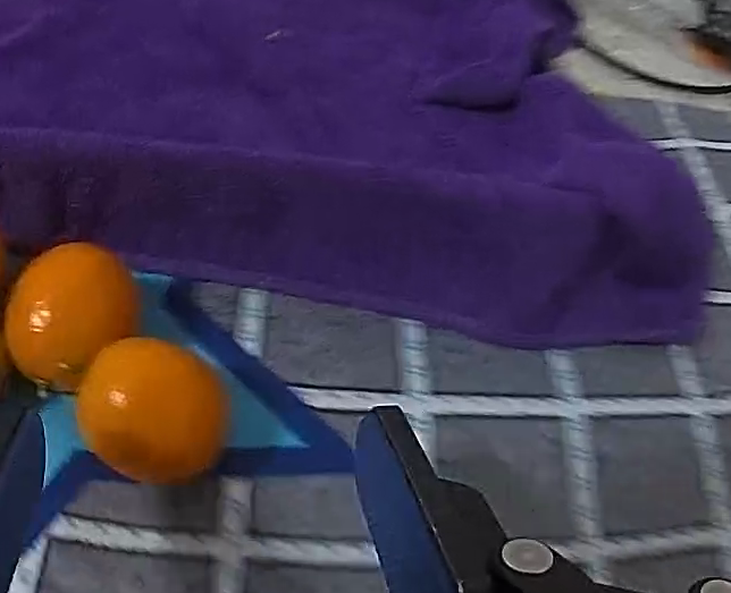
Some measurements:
<question>How far is the surface at column 133, row 441 from where the picture was taken?</question>
<answer>Approx. 134 millimeters.</answer>
<question>How far is the surface at column 97, row 590 from where the picture was taken?</question>
<answer>Approx. 128 millimeters.</answer>
<question>How far is the surface at column 397, row 33 from where the picture was taken?</question>
<answer>Approx. 281 millimeters.</answer>
<question>How far is the surface at column 593, row 233 from where the picture was taken?</question>
<answer>Approx. 177 millimeters.</answer>
<question>How far is the surface at column 574, row 390 from where the picture was taken?</question>
<answer>Approx. 182 millimeters.</answer>
<question>How far is the surface at column 578, row 590 from where the picture was taken?</question>
<answer>Approx. 78 millimeters.</answer>
